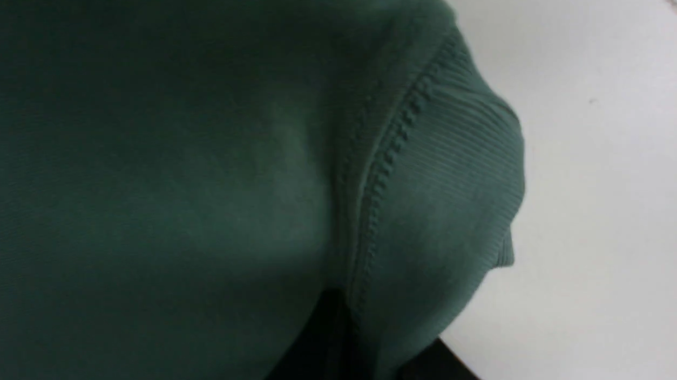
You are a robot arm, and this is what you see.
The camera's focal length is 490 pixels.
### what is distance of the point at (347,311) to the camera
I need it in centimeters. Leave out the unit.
9.9

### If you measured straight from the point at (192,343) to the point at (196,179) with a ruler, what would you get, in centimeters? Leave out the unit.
4.3

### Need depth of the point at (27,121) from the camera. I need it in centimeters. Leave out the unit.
10.1

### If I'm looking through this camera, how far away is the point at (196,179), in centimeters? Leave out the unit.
10.5

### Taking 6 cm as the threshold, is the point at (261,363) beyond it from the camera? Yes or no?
yes

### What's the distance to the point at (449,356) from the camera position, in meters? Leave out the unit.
0.083

